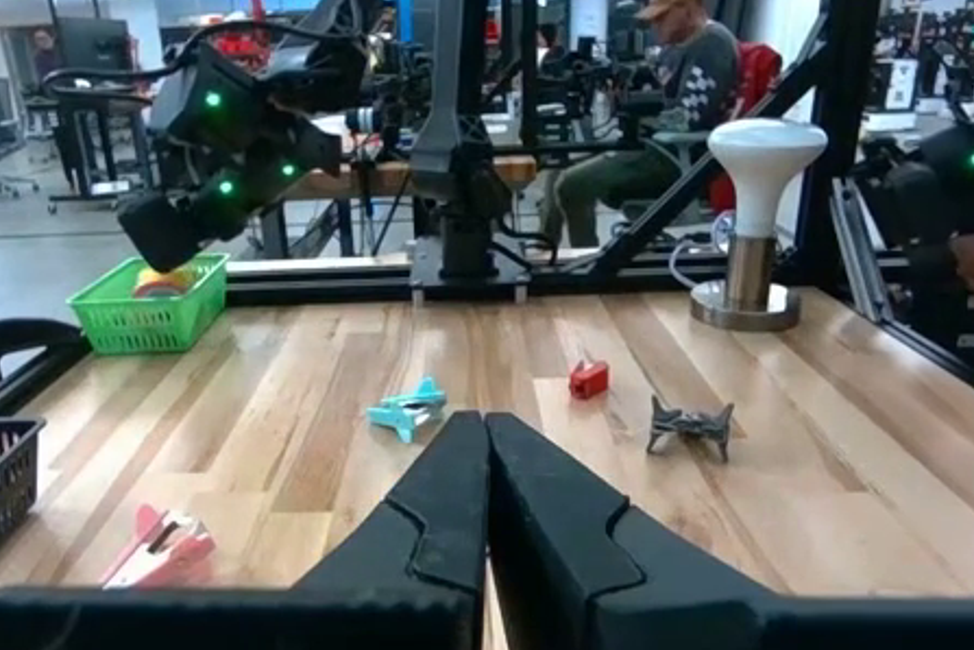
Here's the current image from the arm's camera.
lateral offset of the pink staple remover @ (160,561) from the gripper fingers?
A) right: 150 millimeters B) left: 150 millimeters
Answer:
B)
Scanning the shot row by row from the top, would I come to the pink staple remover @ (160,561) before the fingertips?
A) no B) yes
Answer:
A)
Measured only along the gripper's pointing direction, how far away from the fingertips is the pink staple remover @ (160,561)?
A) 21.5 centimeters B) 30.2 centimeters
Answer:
A)
